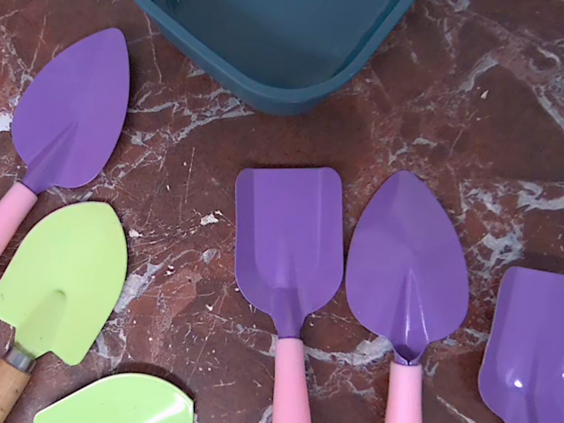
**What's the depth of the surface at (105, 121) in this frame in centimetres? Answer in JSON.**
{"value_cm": 31.8}

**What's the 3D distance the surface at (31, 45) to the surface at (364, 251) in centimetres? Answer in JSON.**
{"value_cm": 26.1}

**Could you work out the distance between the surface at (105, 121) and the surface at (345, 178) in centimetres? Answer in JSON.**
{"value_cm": 16.3}

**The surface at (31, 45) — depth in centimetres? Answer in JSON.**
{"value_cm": 33.1}

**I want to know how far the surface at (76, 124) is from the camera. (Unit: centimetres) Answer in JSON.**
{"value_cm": 32.0}

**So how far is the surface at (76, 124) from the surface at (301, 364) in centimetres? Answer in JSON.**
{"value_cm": 20.6}

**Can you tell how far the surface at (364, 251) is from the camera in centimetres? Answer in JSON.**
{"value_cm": 31.7}

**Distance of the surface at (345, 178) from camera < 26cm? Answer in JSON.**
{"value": false}

